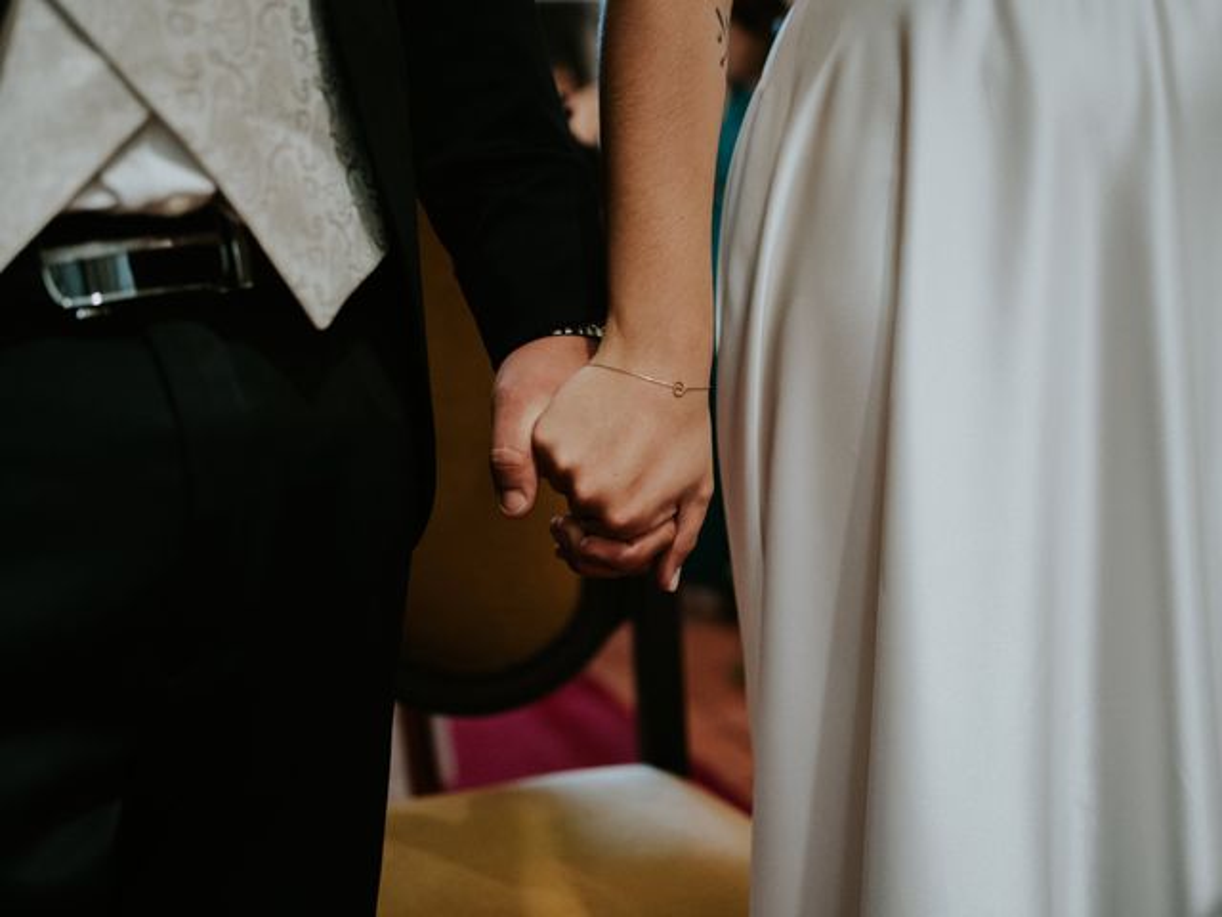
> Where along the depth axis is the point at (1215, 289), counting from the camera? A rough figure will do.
88 centimeters
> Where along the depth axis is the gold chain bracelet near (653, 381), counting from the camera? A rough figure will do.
82 centimeters
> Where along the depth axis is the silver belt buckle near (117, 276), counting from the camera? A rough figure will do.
72 centimeters
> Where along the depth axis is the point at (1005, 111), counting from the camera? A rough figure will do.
87 centimeters
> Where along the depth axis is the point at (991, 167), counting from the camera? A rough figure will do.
87 centimeters
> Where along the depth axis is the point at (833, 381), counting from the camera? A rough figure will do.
90 centimeters
